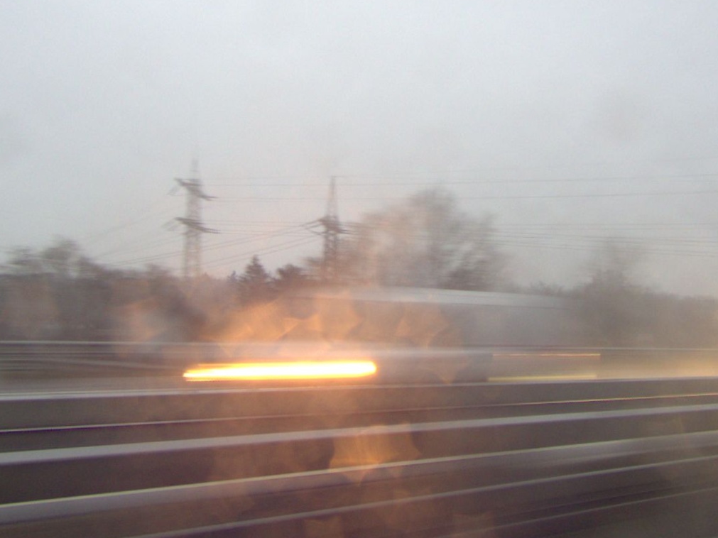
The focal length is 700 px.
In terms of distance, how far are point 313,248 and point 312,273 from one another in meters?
1.54

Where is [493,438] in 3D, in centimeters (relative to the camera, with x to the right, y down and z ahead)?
(74, 90, 390)

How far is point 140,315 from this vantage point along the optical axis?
20152 mm

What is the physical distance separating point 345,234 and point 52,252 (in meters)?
29.2

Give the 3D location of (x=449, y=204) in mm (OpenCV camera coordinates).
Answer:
(6373, -4377, 50954)

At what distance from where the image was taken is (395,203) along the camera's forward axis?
1913 inches

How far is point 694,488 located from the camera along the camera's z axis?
4435mm

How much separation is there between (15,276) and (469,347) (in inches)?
2264

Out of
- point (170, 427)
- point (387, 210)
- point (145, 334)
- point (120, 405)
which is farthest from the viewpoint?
point (387, 210)

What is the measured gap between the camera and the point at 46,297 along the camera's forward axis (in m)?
18.4

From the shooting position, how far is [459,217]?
4846 cm

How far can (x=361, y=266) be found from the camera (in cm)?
4856

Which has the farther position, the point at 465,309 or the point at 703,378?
the point at 465,309

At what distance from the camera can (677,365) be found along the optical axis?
7098mm

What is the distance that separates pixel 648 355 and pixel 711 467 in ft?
105

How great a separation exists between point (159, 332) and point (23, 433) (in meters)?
17.4

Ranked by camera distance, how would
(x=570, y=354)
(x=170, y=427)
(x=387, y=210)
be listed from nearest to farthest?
(x=170, y=427) < (x=570, y=354) < (x=387, y=210)

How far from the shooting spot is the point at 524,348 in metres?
9.78

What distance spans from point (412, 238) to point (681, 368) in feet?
135

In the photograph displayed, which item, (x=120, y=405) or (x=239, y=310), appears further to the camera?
(x=239, y=310)

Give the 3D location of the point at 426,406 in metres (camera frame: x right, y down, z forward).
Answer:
(0.53, 1.06, 5.60)

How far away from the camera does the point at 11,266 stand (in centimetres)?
5904

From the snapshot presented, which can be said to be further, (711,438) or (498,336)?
(498,336)
